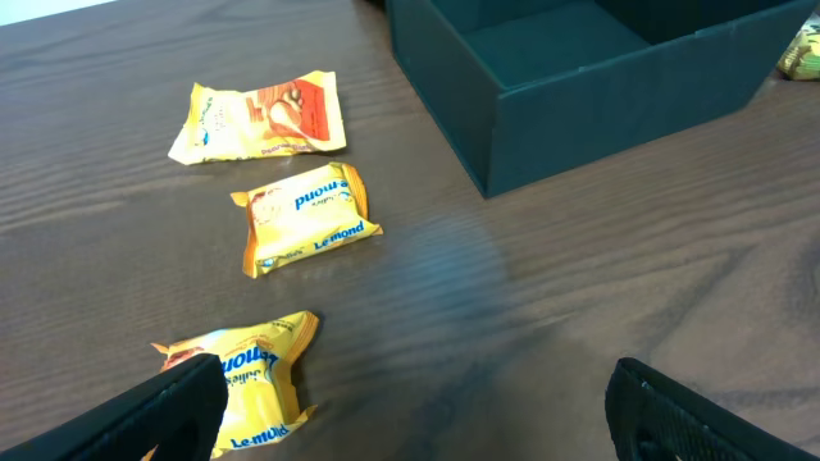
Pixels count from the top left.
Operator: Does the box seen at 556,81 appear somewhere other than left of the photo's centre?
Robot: yes
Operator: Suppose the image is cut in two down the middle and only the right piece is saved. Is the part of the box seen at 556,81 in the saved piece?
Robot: yes
